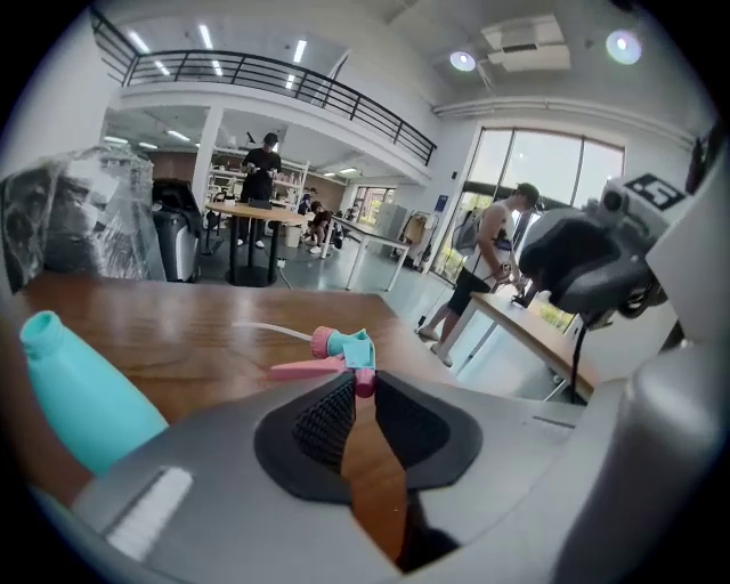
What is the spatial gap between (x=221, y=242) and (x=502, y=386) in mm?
3692

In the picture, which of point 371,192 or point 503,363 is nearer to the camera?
point 503,363

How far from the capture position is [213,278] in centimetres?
140.6

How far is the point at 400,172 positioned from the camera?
3.977 meters

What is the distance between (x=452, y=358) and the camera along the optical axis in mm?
1552

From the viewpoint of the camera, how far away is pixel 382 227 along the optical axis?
17.353 feet

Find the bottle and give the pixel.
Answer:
[89, 394]

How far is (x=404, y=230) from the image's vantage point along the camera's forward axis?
4.694 meters

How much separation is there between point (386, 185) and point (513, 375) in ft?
19.627

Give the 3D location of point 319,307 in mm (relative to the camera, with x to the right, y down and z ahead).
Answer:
(-94, 47, 359)

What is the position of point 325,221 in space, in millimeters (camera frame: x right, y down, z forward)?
(-703, -1180, 3032)

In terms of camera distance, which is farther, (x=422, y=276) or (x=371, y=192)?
(x=371, y=192)

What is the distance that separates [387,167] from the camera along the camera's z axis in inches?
161.94

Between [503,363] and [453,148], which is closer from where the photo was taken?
[503,363]

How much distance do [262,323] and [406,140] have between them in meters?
5.314

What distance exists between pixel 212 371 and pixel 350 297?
33.5 centimetres

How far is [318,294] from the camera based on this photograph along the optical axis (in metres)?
0.404

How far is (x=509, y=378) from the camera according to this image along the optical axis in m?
1.447
